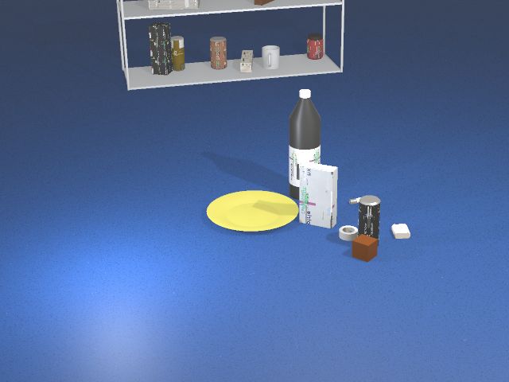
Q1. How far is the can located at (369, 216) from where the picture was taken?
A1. 2.23 m

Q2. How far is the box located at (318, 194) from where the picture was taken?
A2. 2.36 m

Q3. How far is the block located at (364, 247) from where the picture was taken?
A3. 2.21 m

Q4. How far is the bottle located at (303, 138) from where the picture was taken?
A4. 2.47 m

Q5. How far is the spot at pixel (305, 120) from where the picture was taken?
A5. 2.45 m

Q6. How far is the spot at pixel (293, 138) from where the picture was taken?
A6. 2.48 m

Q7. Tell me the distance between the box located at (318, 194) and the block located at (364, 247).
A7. 0.22 m

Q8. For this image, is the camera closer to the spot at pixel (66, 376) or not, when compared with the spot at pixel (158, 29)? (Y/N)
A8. Y

